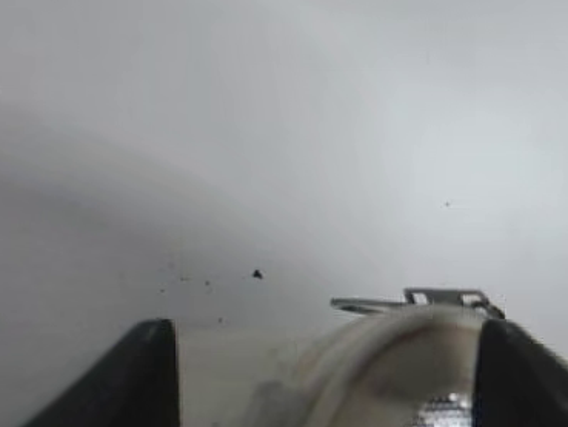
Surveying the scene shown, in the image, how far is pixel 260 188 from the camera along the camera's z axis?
11.35 inches

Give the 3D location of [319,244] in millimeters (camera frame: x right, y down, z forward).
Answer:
(14, 12, 295)

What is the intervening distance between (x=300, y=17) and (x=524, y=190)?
5.06 inches

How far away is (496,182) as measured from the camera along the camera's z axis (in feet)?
1.10

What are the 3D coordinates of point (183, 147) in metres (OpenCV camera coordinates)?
(-0.037, -0.024, 0.279)

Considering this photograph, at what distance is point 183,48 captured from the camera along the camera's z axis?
0.932 ft

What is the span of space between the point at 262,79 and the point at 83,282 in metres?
0.10

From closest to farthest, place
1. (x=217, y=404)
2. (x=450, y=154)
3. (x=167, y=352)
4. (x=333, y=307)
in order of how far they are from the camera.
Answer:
(x=167, y=352), (x=217, y=404), (x=333, y=307), (x=450, y=154)

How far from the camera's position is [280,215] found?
0.29m

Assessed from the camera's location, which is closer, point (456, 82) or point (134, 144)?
point (134, 144)

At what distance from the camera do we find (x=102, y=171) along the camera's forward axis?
266mm

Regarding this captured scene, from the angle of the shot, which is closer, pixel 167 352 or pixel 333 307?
pixel 167 352

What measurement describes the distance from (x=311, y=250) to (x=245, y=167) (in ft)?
0.14

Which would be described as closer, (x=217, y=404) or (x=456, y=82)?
(x=217, y=404)

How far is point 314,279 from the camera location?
292mm

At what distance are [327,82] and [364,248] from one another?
70 mm

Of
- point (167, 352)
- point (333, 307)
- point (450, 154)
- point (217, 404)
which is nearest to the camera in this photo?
point (167, 352)

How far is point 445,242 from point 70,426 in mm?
250

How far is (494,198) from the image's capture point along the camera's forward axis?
1.094 feet

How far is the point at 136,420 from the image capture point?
3.82 inches

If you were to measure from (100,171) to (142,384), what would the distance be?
6.94 inches

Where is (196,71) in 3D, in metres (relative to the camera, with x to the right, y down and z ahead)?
(-0.033, -0.054, 0.285)

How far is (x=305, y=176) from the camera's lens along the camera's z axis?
297 mm
